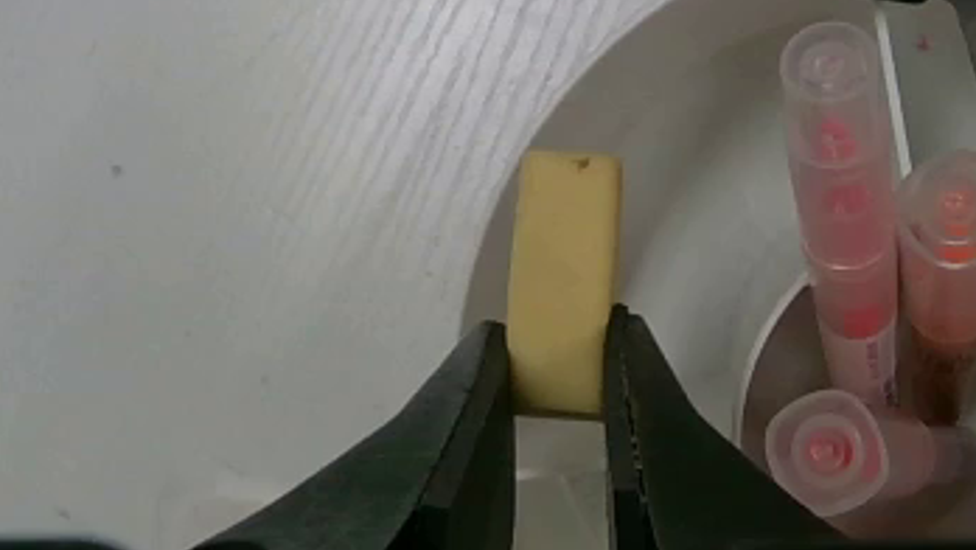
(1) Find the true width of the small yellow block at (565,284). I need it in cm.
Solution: 1.4
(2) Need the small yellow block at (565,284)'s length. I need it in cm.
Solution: 3.3
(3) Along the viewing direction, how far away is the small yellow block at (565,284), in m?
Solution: 0.140
